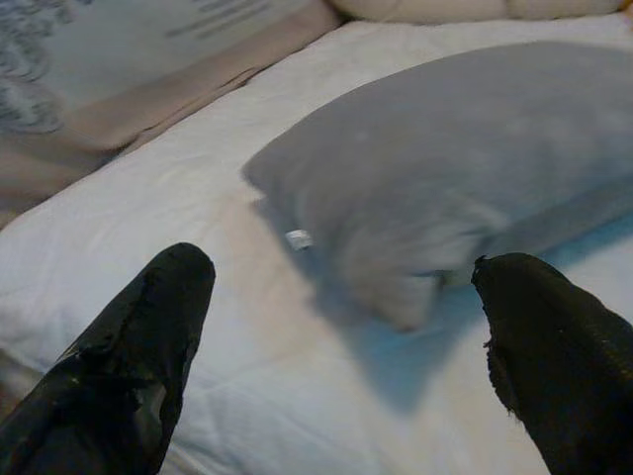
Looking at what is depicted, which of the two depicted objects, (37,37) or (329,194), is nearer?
(329,194)

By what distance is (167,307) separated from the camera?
76mm

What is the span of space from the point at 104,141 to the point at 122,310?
63.8 centimetres

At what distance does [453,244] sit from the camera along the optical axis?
0.737 feet

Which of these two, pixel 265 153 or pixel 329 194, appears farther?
pixel 265 153

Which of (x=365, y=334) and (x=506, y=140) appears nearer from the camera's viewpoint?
(x=506, y=140)

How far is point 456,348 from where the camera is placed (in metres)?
0.302

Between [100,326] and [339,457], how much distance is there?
252 millimetres

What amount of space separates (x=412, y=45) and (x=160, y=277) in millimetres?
959

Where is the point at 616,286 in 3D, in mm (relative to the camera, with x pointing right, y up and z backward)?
(245, -41, -329)

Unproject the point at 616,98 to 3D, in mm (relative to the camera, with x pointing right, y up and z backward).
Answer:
(216, 99, -290)

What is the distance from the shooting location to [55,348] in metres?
0.375

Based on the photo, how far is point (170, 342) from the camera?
7.4 cm

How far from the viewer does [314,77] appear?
80.2 centimetres

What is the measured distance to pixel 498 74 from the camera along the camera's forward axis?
30.9 centimetres

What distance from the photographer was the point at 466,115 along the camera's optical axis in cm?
26.4

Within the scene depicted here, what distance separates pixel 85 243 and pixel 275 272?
8.84 inches

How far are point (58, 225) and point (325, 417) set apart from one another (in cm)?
38.9

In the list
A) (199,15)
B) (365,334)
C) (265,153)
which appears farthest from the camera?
(199,15)

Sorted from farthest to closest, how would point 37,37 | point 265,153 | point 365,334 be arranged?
point 37,37
point 265,153
point 365,334

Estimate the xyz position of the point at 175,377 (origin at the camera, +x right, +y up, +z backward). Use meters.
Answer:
(-0.025, -0.025, -0.073)

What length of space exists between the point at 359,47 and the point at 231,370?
822 mm

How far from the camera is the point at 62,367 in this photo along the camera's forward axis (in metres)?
0.059
